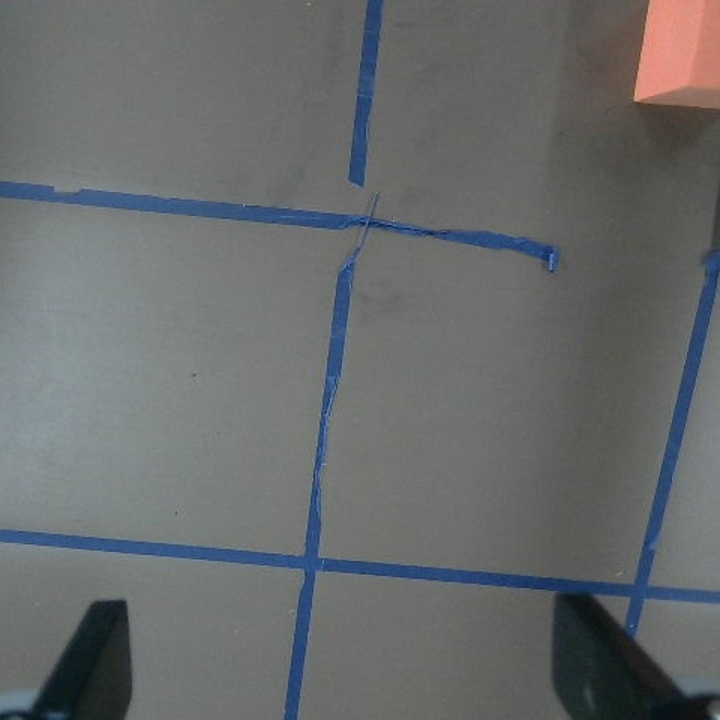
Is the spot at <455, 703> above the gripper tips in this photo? No.
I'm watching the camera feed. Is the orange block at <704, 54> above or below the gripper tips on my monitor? Above.
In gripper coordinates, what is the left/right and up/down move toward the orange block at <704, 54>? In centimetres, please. Right 21.1cm, up 20.0cm.
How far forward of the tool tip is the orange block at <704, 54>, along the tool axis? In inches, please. 9.3in.
